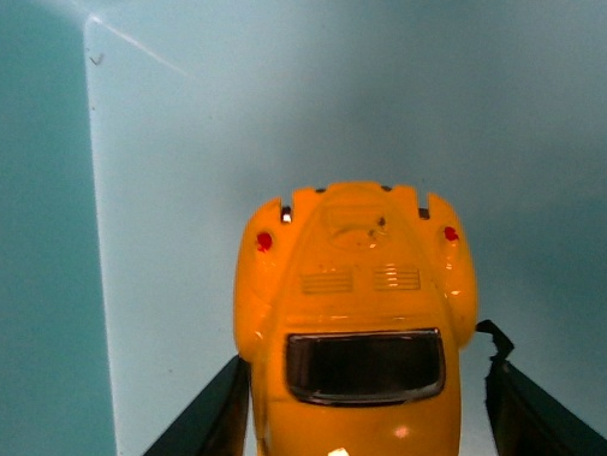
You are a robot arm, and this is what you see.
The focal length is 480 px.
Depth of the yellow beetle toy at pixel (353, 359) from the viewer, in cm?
7.8
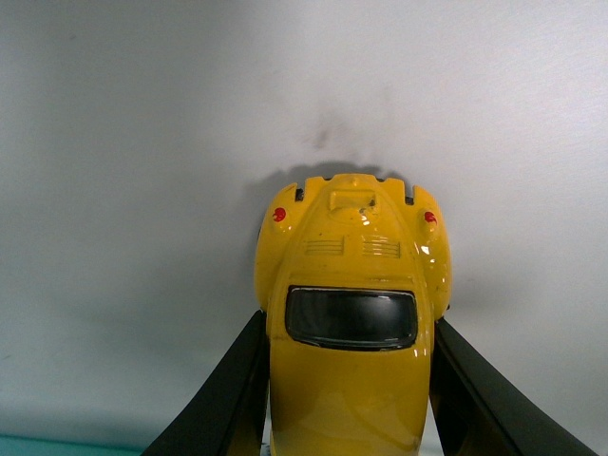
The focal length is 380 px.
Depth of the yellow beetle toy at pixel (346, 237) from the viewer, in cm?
7.6
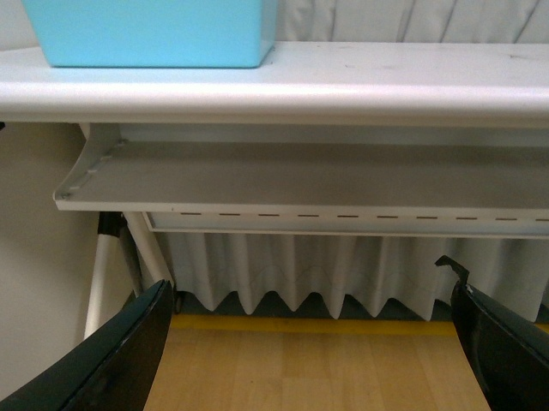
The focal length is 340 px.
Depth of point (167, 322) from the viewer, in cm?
9.6
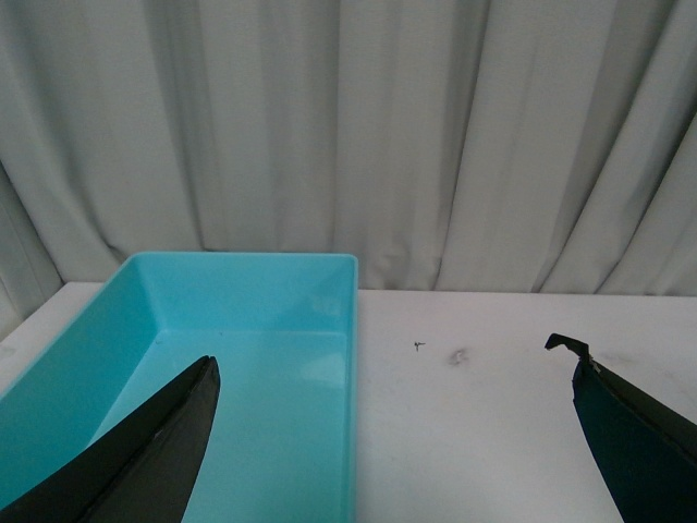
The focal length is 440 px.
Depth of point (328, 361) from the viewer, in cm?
47.4
